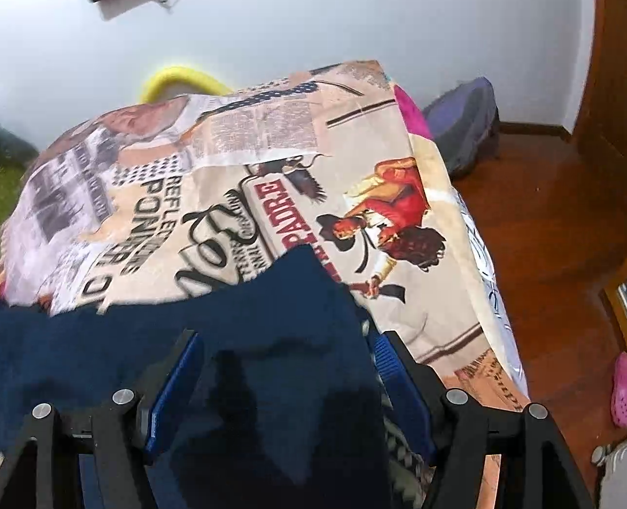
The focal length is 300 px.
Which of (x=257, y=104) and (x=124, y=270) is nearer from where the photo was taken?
(x=124, y=270)

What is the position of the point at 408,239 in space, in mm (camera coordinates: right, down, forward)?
(110, -17, 335)

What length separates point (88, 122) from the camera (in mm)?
436

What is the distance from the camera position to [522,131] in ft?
4.28

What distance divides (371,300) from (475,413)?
0.22 meters

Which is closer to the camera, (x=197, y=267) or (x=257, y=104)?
(x=197, y=267)

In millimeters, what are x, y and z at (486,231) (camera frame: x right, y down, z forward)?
(629, -86, 961)

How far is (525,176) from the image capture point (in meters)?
1.12

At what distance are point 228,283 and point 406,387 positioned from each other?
0.732ft

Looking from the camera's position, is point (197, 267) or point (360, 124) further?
point (360, 124)

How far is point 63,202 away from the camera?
0.36m

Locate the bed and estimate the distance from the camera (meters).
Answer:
[277,173], 0.402 meters

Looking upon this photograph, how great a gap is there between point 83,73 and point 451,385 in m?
1.48

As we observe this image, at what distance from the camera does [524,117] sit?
4.075ft

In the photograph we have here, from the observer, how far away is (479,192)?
1.07 meters

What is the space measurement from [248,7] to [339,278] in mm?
1068

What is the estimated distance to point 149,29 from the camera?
30.08 inches

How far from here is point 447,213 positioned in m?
0.38
